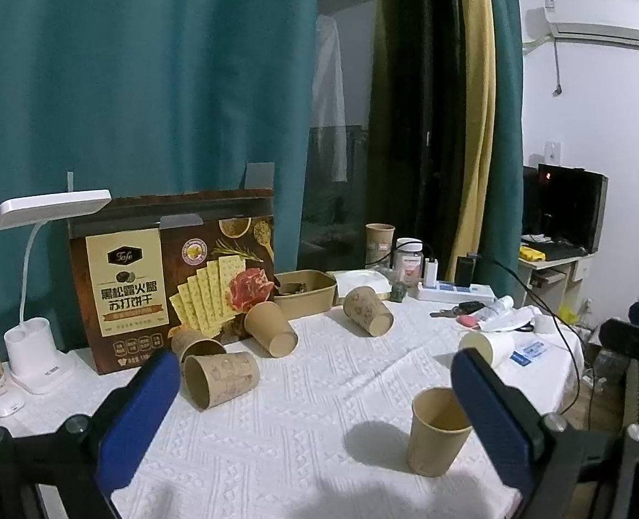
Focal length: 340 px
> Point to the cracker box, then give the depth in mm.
(x=176, y=284), 476 mm
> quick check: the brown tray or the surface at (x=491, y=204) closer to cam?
brown tray
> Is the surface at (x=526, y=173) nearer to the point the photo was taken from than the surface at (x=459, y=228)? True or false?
false
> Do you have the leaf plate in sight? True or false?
false
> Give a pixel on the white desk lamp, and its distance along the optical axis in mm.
(x=53, y=207), 265 mm
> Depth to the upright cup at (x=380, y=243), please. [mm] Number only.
840
